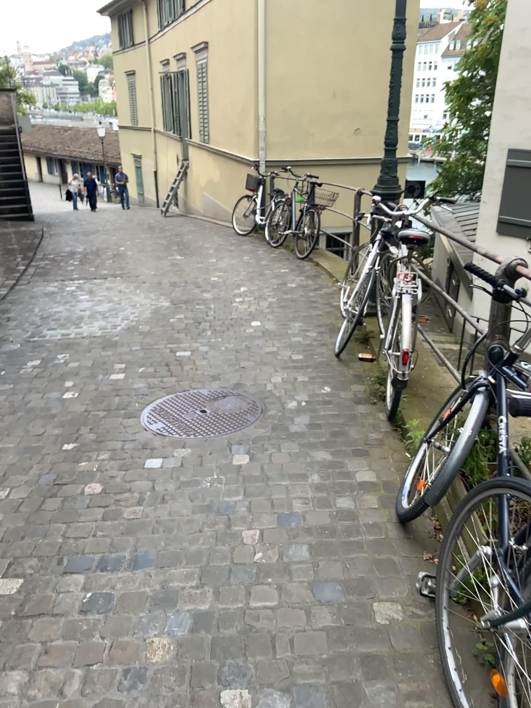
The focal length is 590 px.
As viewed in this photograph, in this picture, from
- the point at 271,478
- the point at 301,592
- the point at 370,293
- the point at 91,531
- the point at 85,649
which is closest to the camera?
the point at 85,649

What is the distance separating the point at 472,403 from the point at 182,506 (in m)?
1.24

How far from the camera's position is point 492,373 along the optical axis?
6.80 feet

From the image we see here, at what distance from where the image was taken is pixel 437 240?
3025mm

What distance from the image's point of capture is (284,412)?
3.37 meters

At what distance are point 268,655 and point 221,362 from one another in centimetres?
260

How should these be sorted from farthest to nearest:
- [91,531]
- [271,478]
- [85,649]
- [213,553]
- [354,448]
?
[354,448] → [271,478] → [91,531] → [213,553] → [85,649]

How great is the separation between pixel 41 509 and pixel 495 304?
199 centimetres

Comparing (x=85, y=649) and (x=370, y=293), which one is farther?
(x=370, y=293)

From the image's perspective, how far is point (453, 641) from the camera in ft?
5.74

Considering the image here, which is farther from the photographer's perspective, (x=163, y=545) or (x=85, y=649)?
(x=163, y=545)

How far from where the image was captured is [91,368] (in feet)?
13.6

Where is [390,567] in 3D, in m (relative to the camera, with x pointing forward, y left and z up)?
(2.09, -0.44, -0.78)

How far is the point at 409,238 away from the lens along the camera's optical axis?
317cm

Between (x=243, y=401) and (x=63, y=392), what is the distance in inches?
45.9

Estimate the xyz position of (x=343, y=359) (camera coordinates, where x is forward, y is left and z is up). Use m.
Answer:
(4.17, -0.55, -0.09)

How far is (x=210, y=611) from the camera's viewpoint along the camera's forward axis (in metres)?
1.92

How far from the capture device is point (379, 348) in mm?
4188

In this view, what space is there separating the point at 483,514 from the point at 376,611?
0.56 meters

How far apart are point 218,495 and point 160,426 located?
0.80 meters

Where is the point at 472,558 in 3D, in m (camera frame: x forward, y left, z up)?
(1.87, -0.66, -0.67)

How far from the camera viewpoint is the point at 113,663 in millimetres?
1733

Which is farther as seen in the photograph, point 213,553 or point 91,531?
point 91,531
